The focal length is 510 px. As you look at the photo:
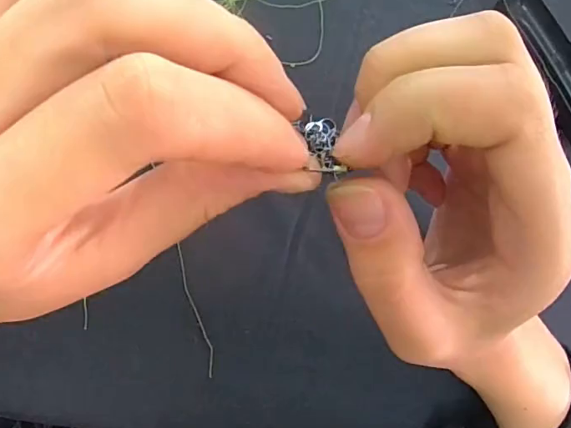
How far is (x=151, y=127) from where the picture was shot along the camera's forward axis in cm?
7.0

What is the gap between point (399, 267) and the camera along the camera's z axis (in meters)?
0.113

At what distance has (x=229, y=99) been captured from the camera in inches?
3.20

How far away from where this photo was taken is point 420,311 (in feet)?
0.393

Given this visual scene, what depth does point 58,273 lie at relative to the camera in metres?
0.102

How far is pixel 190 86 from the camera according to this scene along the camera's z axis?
2.93 inches
